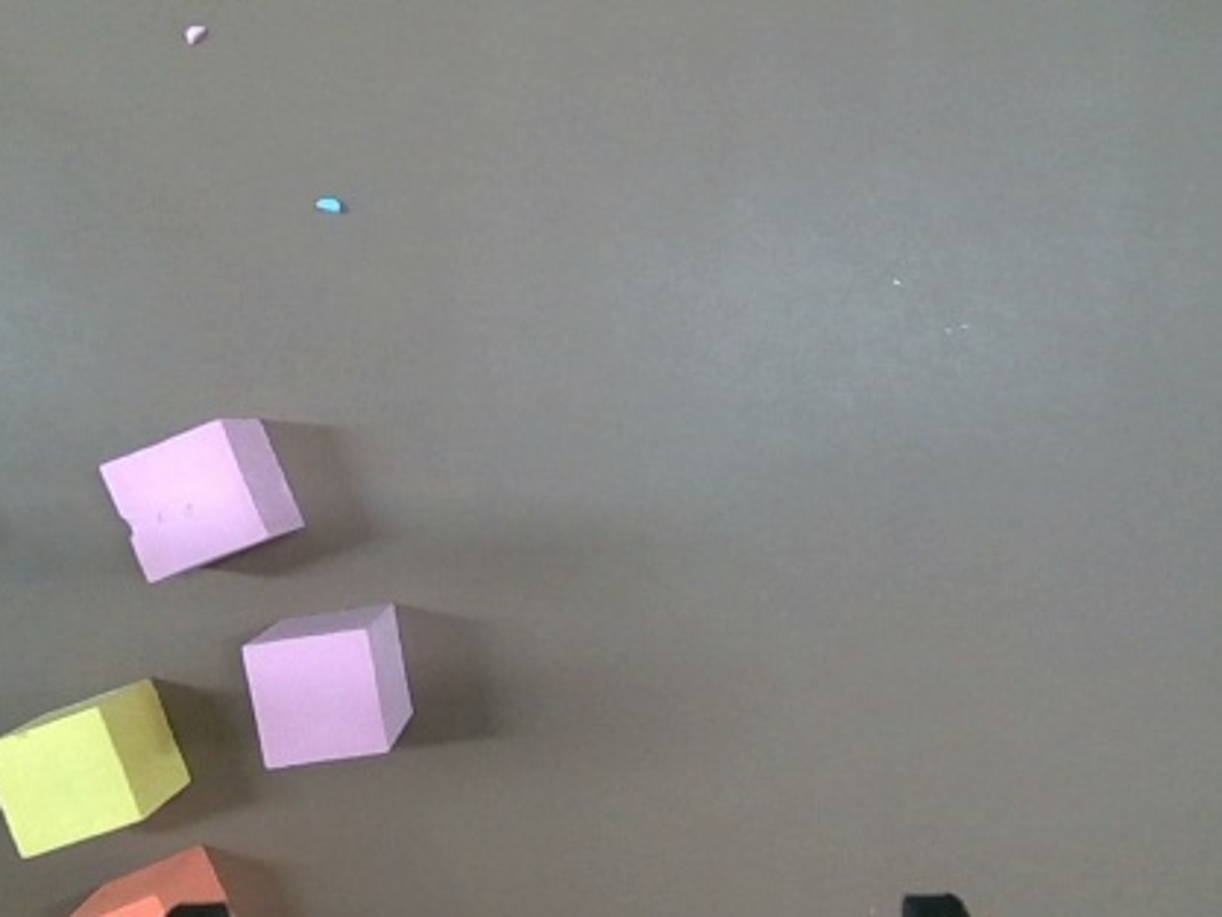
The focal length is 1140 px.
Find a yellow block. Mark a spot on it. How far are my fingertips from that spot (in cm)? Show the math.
Where the fingertips would meet: at (571, 912), depth ≈ 16.4 cm
Yellow block: at (89, 771), depth ≈ 53.6 cm
Ahead = object depth − fingertip depth = 53.6 − 16.4 = 37.2 cm
Right of the fingertips ≈ -25.4 cm
Down from the fingertips ≈ 7.0 cm
Distance = √(ahead² + right² + down²) = √(37.2² + (-25.4)² + 7.0²) = 45.6 cm
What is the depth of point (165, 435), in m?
0.581
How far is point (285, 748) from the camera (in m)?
0.529
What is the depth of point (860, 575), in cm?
58.2
